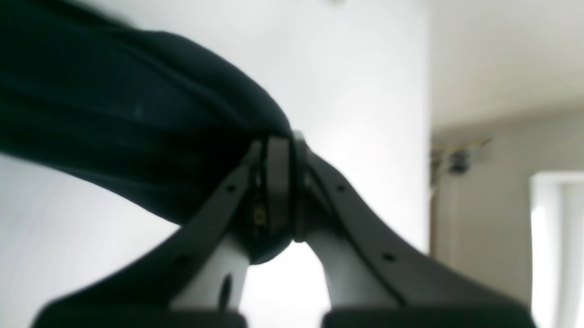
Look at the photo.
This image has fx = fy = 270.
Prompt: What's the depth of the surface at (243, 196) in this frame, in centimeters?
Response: Looks like 8.4 cm.

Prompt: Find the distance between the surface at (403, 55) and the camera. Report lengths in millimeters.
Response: Looks like 460 mm.

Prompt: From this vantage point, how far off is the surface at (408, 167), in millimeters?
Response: Around 436 mm.

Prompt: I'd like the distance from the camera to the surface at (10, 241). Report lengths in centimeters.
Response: About 23.0 cm from the camera.

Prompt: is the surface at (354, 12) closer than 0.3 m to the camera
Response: no

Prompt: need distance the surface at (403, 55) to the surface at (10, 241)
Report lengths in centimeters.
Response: About 56.5 cm apart.

